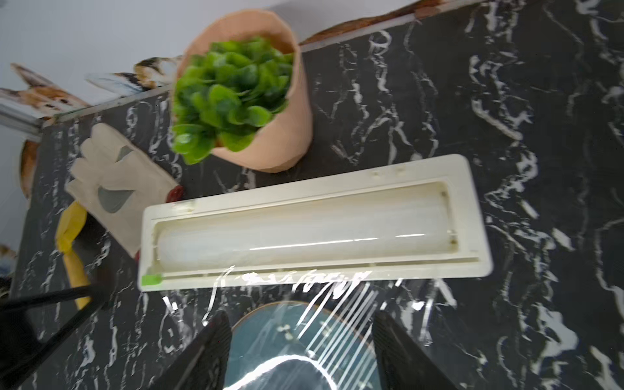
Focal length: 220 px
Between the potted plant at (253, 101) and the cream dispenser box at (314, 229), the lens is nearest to the potted plant.
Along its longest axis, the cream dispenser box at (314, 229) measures 0.365 m.
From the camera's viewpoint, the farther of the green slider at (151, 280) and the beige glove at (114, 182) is the beige glove.
